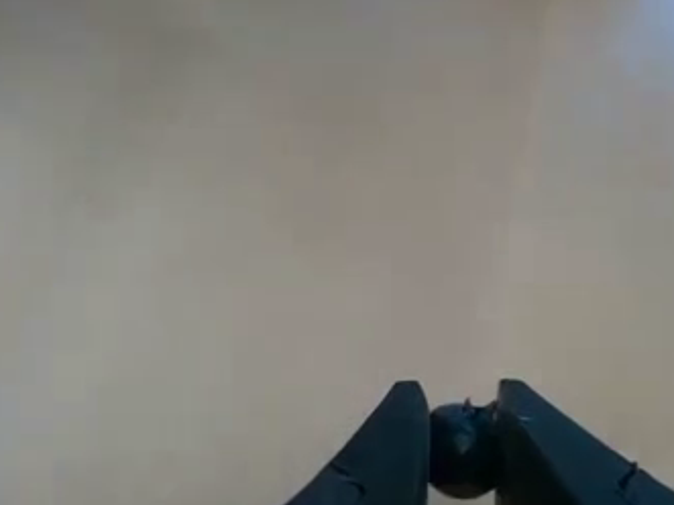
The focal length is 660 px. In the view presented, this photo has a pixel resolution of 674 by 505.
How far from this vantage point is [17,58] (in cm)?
19.8

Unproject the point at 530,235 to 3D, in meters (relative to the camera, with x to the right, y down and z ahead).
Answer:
(0.050, -0.004, 0.167)

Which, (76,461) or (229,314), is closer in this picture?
(76,461)

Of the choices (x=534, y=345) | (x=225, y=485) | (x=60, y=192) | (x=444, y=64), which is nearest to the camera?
(x=225, y=485)

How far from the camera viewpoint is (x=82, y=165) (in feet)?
0.571

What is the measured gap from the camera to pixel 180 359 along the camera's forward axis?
142 millimetres

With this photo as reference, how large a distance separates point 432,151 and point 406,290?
4.7 cm

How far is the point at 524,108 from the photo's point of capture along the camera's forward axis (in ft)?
0.641

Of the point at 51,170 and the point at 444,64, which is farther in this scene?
the point at 444,64

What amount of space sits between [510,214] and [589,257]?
2.3 cm

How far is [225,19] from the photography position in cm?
21.4

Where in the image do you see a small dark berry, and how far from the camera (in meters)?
[459, 451], 0.090 meters

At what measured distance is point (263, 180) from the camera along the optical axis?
0.570ft

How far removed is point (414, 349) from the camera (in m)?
0.145

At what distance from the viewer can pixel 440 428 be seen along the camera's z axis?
92 millimetres

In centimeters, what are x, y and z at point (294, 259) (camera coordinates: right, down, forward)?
(-1.0, 0.2, 15.9)

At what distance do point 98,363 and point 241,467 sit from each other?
0.038 meters
